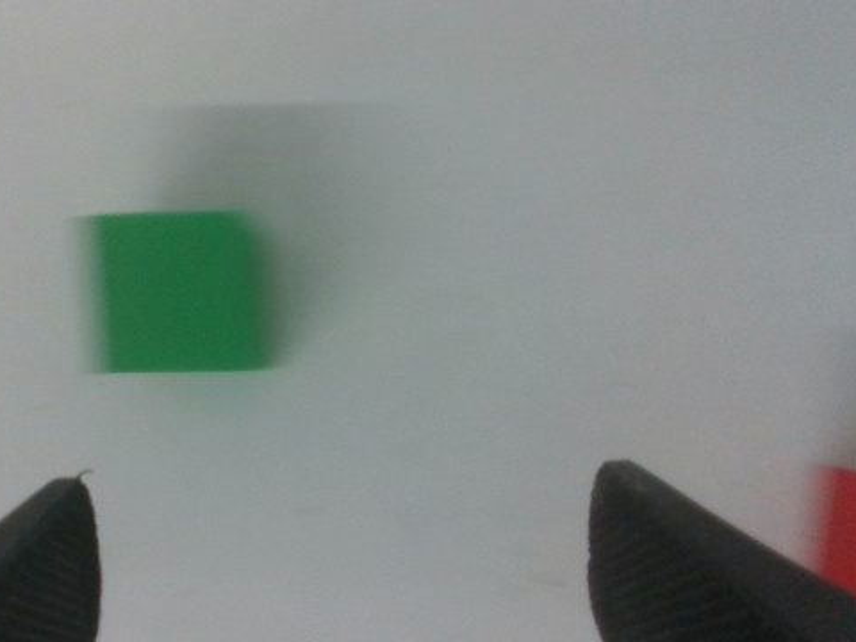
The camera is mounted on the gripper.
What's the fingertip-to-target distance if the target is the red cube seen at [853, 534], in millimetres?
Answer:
222mm
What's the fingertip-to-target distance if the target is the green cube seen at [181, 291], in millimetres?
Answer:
136mm
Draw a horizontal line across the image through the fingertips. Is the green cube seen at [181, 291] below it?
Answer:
no
